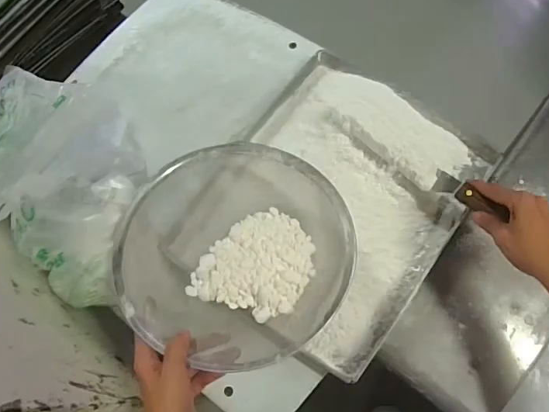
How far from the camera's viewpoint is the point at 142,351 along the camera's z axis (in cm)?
42.1

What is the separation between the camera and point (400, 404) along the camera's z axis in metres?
1.113

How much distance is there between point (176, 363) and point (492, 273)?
1.270 ft

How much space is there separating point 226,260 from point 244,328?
0.084 meters

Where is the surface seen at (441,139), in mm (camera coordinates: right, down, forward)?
(213, -91, 589)

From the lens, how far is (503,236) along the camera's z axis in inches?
16.78

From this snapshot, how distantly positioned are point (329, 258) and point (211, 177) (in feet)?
0.551

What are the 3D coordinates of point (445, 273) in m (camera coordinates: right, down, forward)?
(0.207, 0.080, 0.547)

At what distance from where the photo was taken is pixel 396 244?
0.549 meters

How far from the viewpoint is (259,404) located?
526 millimetres

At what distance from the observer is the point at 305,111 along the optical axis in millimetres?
634

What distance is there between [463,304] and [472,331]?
0.116ft

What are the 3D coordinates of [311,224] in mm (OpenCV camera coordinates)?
(42, 21, 538)

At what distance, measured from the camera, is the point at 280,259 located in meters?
0.510

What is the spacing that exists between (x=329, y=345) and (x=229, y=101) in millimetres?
362

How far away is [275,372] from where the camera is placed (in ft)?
1.729

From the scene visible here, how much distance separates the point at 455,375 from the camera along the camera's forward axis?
0.507m
